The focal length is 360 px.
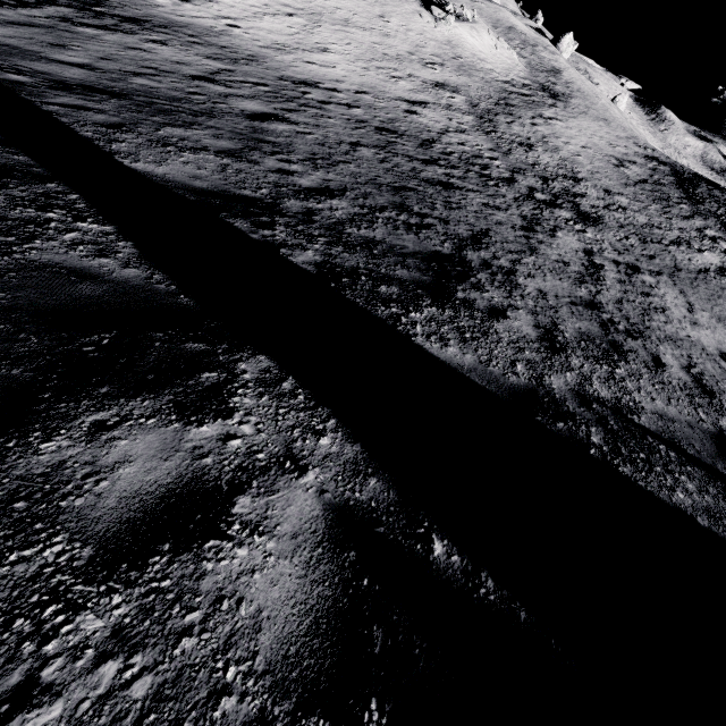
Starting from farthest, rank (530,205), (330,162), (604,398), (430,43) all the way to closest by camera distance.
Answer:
(430,43) > (530,205) > (330,162) > (604,398)

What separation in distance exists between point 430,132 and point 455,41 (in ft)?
69.2

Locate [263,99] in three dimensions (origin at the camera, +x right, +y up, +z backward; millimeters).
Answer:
(-3493, 9281, -12773)

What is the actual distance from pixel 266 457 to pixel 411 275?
15.8ft

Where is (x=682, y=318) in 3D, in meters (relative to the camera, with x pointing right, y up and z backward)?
(9.77, 1.37, -11.10)

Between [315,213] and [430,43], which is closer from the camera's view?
[315,213]

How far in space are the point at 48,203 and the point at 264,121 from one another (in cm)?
909

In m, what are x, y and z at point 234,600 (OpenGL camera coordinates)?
(-0.60, -1.11, -1.69)

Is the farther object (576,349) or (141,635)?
(576,349)

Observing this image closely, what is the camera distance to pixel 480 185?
13984 mm

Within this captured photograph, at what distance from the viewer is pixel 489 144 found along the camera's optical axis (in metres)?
19.0

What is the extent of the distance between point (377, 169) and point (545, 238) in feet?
19.1

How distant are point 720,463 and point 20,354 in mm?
7977

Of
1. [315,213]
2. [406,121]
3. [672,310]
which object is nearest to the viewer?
[315,213]

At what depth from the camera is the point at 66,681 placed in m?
1.28

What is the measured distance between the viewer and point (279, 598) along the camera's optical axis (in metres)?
1.78

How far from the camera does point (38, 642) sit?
1324 millimetres

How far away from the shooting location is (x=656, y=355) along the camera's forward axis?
26.0ft

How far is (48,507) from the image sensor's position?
65.7 inches

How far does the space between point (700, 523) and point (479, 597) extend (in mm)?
3145

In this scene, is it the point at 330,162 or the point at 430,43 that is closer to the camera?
the point at 330,162

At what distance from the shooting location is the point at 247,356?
10.6 ft

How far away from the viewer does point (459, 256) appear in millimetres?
8086
